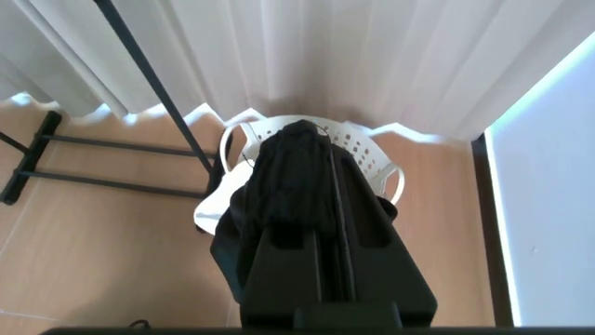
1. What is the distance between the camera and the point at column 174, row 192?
44.3 in
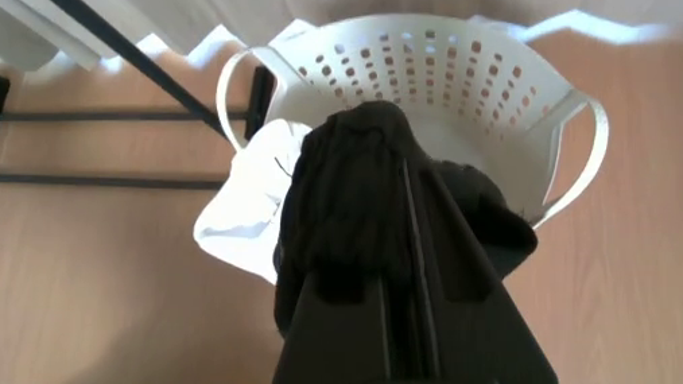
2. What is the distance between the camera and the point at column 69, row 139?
43.5 in
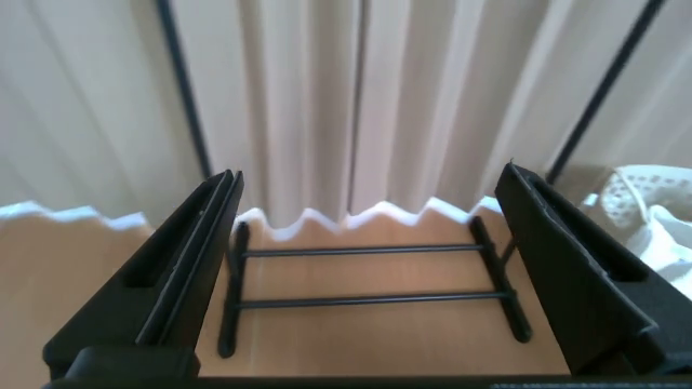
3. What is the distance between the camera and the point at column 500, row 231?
47.1 in
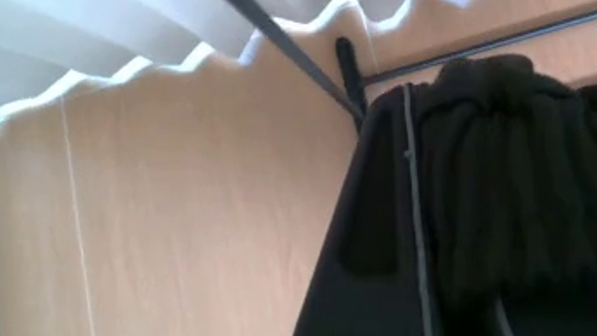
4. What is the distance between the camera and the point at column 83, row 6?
45.3 in
